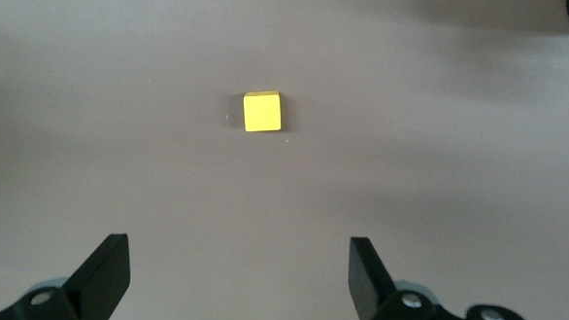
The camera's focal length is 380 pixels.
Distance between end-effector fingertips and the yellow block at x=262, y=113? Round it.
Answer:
~36 centimetres
